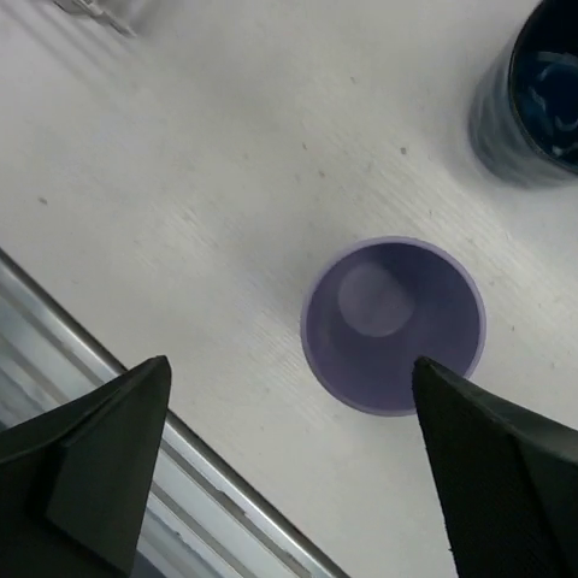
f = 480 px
### Which way is the cup at (394,301) from the fingertips, left or right, and how far? Reply in plain English.
It comes to 2.6 inches right.

### Would you say the navy mug is less than 7 inches from the gripper's fingertips? (Y/N)
N.

### Is the gripper going to be short of the cup at (394,301) even after moving 10 inches in the direction it points? (Y/N)
N.

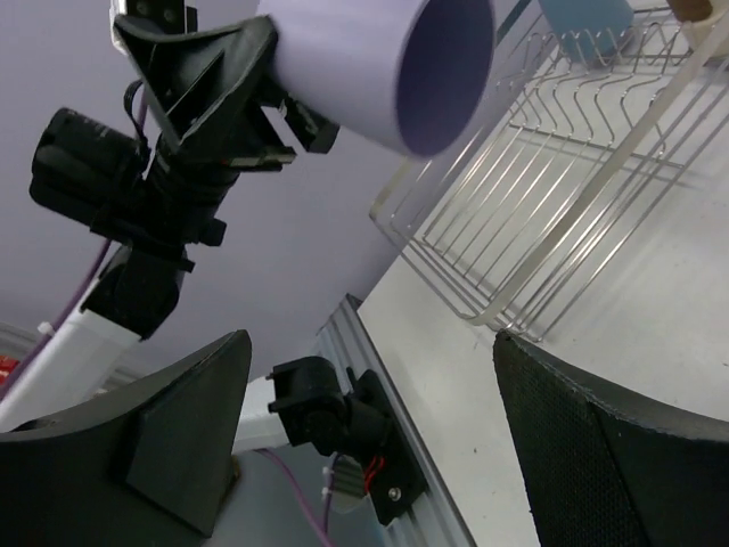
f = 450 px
### Which way is the dish rack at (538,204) from the fingertips, left or right, and how far? Reply in plain English.
It comes to 7.6 inches right.

### Is the gripper going to be short of the dish rack even after moving 16 inches in the direction it points? (Y/N)
N.

